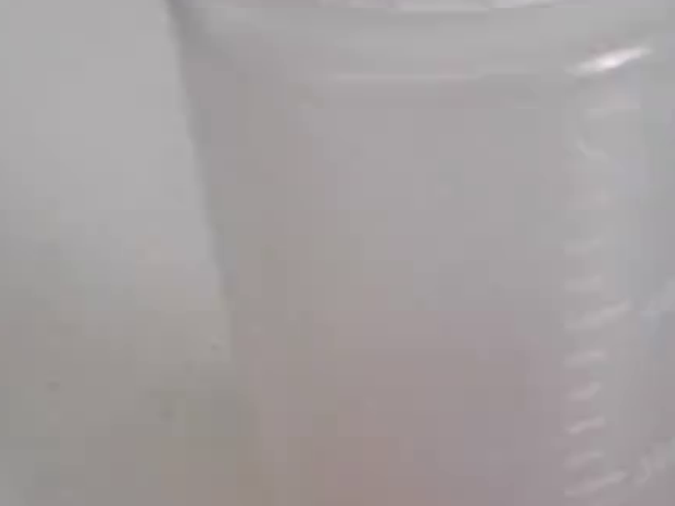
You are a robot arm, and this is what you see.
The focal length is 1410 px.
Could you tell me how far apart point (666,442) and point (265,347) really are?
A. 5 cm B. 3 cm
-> A. 5 cm
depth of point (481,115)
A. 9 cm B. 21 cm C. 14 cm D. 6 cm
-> C. 14 cm
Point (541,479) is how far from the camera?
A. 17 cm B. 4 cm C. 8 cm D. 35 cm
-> A. 17 cm
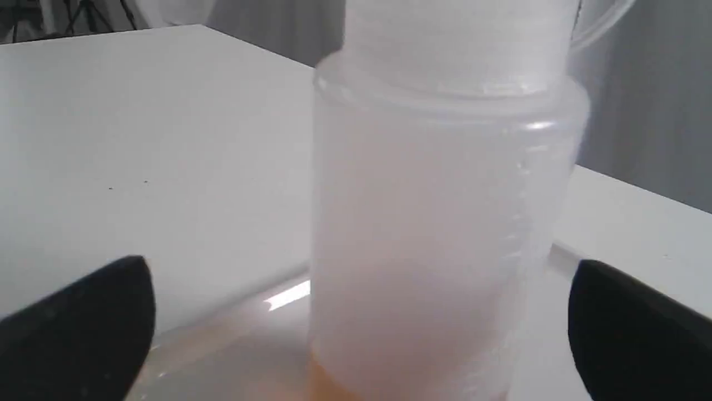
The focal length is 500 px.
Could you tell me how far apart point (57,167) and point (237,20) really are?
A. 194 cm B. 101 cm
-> A. 194 cm
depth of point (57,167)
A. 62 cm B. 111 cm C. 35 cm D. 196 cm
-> C. 35 cm
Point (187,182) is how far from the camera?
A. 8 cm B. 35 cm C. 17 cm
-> B. 35 cm
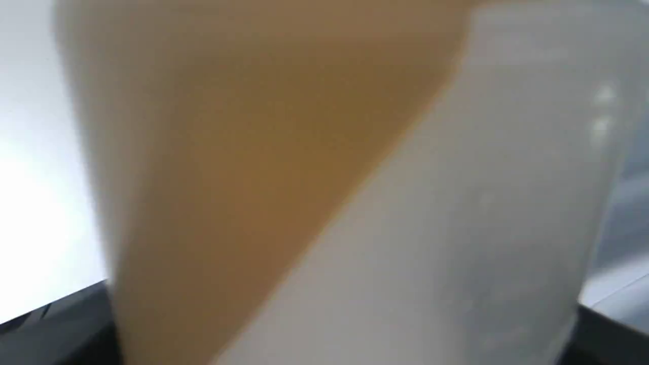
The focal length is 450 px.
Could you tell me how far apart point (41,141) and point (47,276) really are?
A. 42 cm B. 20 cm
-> B. 20 cm
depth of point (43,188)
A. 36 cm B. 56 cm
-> A. 36 cm
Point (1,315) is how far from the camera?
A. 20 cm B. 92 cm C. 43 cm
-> C. 43 cm
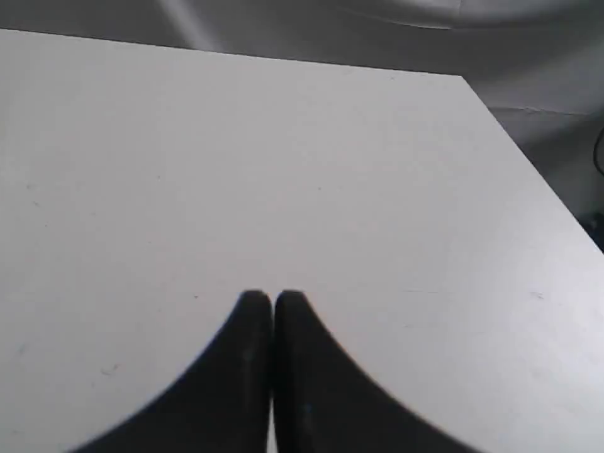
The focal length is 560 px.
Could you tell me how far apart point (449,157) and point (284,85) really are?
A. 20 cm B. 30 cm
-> A. 20 cm
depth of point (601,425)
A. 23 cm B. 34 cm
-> B. 34 cm
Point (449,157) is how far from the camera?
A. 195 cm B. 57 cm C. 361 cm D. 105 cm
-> B. 57 cm
